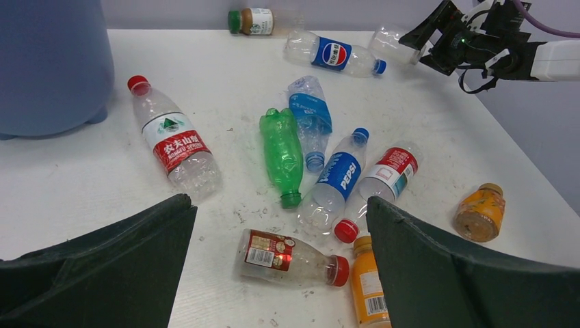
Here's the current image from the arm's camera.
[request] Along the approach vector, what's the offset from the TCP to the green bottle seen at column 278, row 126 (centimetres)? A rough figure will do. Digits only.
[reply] 26
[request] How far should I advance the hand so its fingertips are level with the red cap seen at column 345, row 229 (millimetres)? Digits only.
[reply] 117
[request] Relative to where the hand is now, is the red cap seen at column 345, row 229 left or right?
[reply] right
